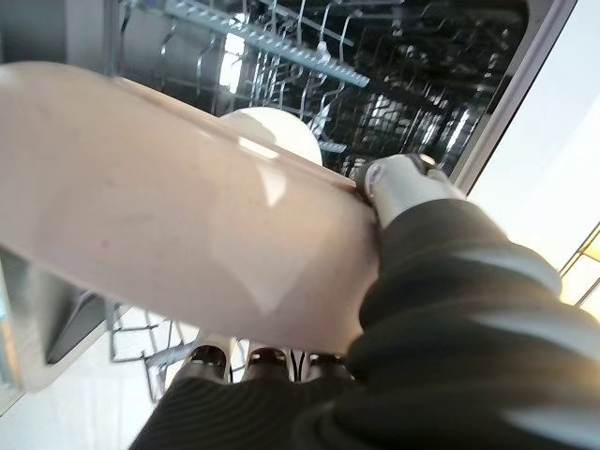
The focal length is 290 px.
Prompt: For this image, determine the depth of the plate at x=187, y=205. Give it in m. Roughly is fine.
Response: 0.08m.

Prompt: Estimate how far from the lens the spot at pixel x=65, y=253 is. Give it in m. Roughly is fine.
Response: 0.07m.

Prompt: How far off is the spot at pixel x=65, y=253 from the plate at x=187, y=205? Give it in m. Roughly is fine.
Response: 0.03m.

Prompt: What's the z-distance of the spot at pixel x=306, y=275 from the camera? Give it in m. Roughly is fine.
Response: 0.08m.

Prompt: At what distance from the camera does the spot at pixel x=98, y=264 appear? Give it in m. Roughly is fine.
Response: 0.07m.

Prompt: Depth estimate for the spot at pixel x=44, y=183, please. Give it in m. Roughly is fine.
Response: 0.07m.

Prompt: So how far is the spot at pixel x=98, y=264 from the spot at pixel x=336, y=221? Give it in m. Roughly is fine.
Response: 0.06m.

